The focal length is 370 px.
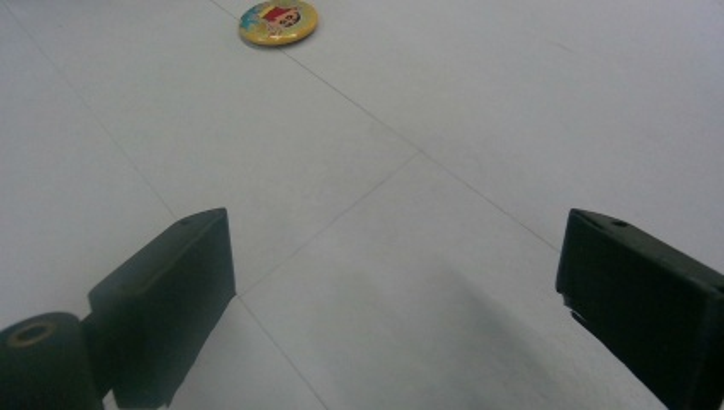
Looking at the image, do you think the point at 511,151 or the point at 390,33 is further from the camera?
the point at 390,33

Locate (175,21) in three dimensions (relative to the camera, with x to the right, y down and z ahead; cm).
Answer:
(-10.8, -10.6, 21.3)

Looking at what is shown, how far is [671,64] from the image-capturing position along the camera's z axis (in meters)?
0.188

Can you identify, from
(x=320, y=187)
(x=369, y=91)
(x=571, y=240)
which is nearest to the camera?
(x=571, y=240)

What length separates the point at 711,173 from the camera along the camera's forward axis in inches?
5.96

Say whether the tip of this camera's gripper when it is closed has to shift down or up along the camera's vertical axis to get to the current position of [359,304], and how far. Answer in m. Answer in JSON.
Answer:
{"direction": "down", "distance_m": 0.027}

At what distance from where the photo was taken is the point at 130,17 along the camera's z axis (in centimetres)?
21.5

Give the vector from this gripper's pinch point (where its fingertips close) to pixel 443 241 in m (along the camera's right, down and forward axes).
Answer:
(0.021, 0.007, 0.024)

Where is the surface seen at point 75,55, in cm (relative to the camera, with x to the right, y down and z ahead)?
(-15.3, -8.0, 19.7)

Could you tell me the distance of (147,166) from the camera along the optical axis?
0.156 metres

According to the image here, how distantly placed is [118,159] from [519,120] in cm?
17.7

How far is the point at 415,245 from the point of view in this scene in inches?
5.32

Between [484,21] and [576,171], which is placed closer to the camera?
[576,171]

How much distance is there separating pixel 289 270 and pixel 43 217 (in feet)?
0.331

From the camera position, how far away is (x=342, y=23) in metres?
0.210

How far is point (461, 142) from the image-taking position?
16.1cm

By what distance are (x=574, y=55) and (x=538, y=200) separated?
0.099 meters

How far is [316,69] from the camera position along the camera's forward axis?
0.617 ft

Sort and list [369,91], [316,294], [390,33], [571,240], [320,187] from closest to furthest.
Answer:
1. [571,240]
2. [316,294]
3. [320,187]
4. [369,91]
5. [390,33]

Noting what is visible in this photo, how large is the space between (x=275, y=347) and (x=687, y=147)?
0.186m

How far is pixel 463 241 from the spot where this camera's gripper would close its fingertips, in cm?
3.8

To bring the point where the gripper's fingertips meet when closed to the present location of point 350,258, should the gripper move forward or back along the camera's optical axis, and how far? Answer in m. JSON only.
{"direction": "forward", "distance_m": 0.020}

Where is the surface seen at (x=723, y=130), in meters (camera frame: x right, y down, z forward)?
(0.160, -0.033, 0.164)

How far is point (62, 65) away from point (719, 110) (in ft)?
1.060

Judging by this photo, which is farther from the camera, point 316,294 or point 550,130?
point 550,130

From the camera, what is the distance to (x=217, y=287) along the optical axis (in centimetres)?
8.3

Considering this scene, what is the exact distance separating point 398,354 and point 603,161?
0.118 meters
